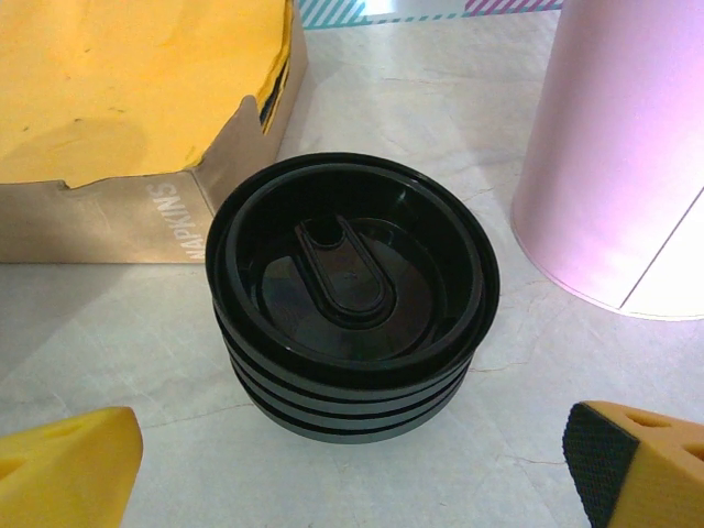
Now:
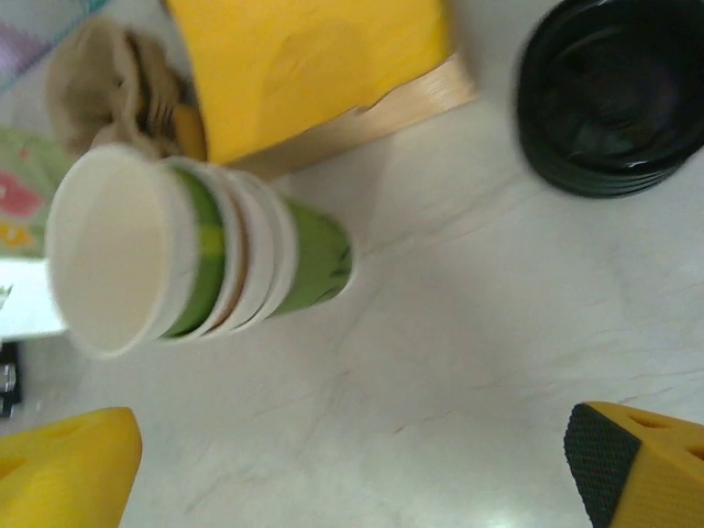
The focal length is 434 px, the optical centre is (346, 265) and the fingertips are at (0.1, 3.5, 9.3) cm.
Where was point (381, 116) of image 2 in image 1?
[99, 217]
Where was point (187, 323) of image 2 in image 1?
out of view
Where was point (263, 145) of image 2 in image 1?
out of view
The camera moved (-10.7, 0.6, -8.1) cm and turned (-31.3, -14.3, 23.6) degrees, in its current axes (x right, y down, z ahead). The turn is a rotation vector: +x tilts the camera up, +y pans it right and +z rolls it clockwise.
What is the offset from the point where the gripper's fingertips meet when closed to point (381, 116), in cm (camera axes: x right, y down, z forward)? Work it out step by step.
Same point in image 1: (99, 217)
Lens distortion: small
Corrected for the turn = (99, 217) rotated by (31.3, 14.3, -23.6) degrees = (151, 60)
Shift in x = 151 - 381 = -230 px
Pixels from centre = 151 - 346 = -195 px
Depth = (focal length * move right - pixels from centre * move ahead) / shift = (434 * (-10.7) - (-195) * (-8.1)) / (-230) = (-4643.8 - 1579.5) / (-230) = -6223.3 / (-230) = 27.1 cm
Right of the camera ~ 2.1 cm
Down from the camera ~ -9.4 cm
From the fingertips = (right, down, depth) - fingertips = (2.1, -9.4, 27.1) - (0.1, 3.5, 9.3) = (2.0, -12.9, 17.8) cm
Between the fingers? no
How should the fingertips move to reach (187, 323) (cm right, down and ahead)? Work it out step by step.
Same point in image 1: out of view, so can't triangulate
Depth by eye ~ 18.8 cm
Right of the camera = (x - centre x) * depth / focal length = (187 - 346) * 18.8 / 434 = -6.9 cm
Down from the camera = (y - centre y) * depth / focal length = (323 - 265) * 18.8 / 434 = 2.5 cm
From the fingertips = (right, down, depth) - fingertips = (-6.9, 2.5, 18.8) - (0.1, 3.5, 9.3) = (-7.0, -1.0, 9.5) cm
Between the fingers? no
